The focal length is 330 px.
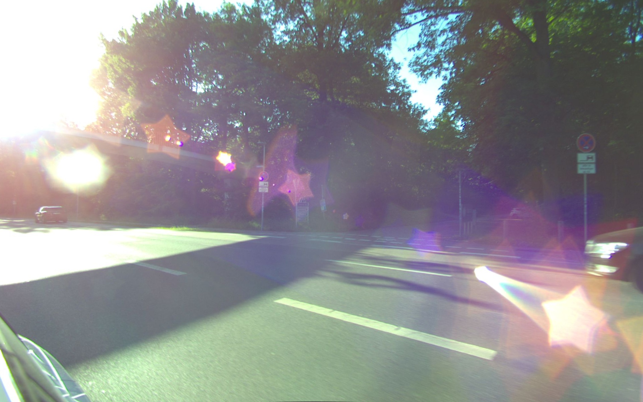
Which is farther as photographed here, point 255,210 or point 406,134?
point 406,134

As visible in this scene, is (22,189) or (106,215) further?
(22,189)

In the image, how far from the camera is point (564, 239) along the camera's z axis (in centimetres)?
1317

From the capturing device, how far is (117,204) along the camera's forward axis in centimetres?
4254

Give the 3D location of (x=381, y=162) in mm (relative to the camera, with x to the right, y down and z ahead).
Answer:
(6766, -3774, 34974)

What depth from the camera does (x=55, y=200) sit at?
58830mm

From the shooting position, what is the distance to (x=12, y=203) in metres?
65.5

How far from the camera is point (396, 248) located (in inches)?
406

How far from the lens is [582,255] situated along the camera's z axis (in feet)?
28.5

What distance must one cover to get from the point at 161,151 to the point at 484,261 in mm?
22036

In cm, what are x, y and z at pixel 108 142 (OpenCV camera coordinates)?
(-1289, -343, 2072)

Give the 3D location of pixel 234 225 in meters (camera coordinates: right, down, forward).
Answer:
(-6.09, 1.81, 24.71)

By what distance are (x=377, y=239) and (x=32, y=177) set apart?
68741mm

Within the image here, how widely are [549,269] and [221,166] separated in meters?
25.1

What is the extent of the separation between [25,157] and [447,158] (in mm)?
73753

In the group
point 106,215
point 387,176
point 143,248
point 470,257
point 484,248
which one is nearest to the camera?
point 470,257

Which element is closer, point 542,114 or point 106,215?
point 542,114

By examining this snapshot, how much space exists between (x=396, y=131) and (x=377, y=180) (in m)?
4.85

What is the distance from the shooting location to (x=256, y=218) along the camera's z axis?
1019 inches

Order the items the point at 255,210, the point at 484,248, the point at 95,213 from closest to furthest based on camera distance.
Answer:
the point at 484,248 < the point at 255,210 < the point at 95,213

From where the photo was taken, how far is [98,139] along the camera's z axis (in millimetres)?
20276

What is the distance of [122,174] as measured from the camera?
4328cm

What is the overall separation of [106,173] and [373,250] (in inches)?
1791
